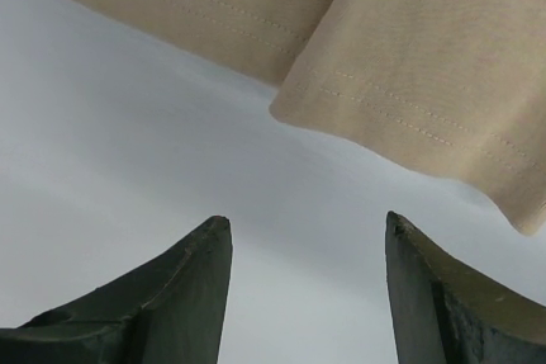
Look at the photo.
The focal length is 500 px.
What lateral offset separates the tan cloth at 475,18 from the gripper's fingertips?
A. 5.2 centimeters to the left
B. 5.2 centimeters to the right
B. 5.2 centimeters to the right
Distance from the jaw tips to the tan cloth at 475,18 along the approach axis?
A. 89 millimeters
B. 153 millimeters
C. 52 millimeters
C. 52 millimeters
